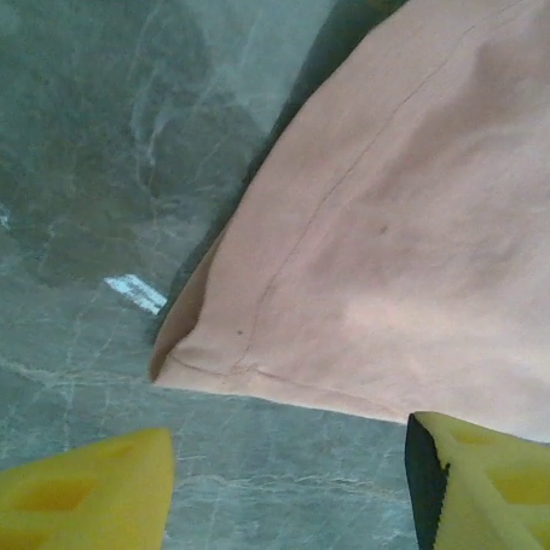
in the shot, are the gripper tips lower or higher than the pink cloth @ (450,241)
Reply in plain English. The gripper tips are lower in the shot.
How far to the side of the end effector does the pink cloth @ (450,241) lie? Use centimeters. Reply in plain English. It comes to 5.0 centimeters right.
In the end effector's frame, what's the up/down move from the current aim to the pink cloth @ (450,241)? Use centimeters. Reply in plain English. 1.3 centimeters up.
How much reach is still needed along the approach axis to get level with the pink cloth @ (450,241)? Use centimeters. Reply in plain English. Something like 6.8 centimeters.
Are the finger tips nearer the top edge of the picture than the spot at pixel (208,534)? Yes.
